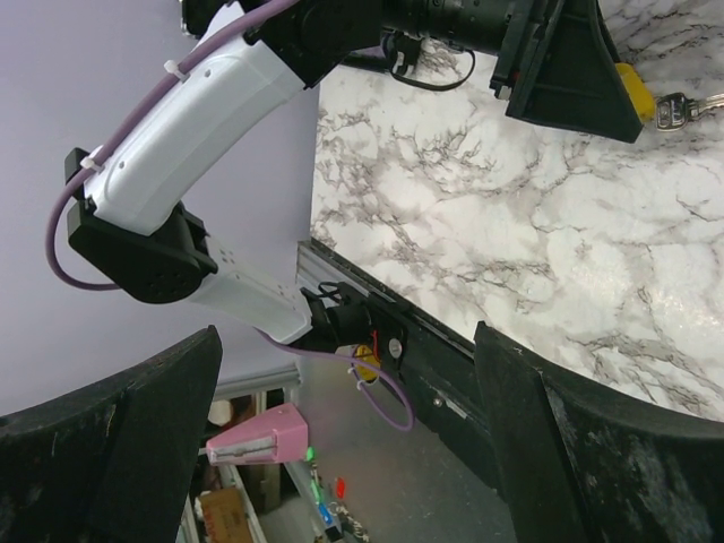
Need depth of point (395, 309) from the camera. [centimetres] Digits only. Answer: 63.6
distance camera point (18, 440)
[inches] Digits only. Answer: 2.4
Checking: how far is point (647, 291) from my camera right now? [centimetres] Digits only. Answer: 33.7
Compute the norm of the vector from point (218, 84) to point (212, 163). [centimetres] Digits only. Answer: 6.6
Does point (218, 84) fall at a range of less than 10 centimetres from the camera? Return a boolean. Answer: False
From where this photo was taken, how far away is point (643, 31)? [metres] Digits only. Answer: 0.325
